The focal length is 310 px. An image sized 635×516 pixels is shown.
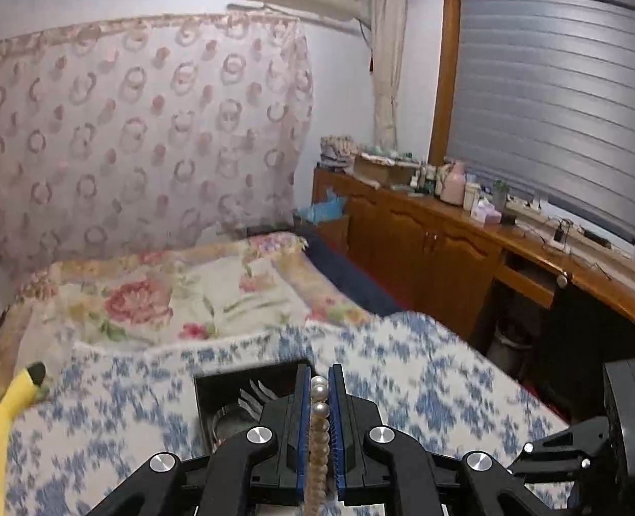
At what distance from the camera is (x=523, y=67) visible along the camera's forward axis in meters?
1.271

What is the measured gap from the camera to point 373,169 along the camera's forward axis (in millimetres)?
1853

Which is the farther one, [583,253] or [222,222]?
[222,222]

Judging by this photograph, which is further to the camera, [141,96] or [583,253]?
[141,96]

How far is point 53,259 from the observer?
1.492m

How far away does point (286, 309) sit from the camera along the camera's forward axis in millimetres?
1006

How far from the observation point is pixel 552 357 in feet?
2.295

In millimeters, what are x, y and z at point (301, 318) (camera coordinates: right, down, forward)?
(-50, 188, 969)

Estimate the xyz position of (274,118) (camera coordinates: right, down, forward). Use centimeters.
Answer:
(-28.9, -96.1, 198.4)

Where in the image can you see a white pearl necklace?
(319, 439)

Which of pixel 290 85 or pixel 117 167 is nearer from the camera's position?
pixel 117 167

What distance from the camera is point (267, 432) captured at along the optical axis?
0.247 ft

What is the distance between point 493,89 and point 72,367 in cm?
228.3

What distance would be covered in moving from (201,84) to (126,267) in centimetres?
123.8

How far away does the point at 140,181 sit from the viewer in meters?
1.688

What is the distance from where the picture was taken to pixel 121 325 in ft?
2.703

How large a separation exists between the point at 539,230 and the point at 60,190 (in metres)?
2.718

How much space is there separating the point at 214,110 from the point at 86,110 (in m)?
0.828
